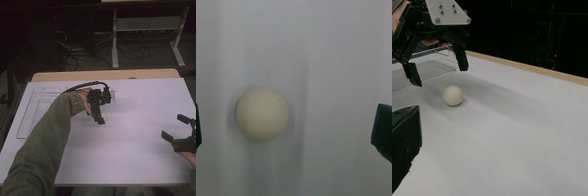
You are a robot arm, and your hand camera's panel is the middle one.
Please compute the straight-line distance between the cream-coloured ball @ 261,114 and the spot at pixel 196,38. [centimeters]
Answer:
9.0 centimeters
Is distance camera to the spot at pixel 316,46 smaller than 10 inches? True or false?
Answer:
true
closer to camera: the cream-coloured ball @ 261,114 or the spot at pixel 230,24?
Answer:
the cream-coloured ball @ 261,114
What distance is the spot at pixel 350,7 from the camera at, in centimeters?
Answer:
15.7 centimeters
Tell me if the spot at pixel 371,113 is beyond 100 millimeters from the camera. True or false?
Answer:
true
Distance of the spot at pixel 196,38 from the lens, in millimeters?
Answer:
141 millimeters
